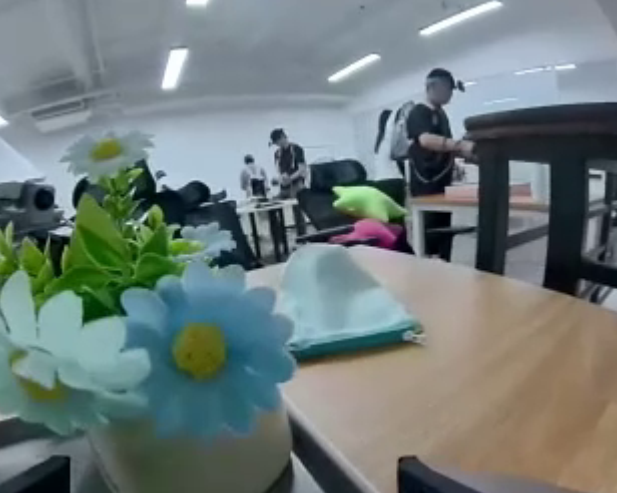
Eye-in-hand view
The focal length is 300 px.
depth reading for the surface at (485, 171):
573 mm
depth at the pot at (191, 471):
106 mm
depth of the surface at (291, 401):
222 mm
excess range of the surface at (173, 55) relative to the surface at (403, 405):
3196 mm
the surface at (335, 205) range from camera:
1579 mm
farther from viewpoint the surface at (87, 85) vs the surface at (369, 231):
the surface at (87, 85)
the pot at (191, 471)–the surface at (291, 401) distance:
124 mm
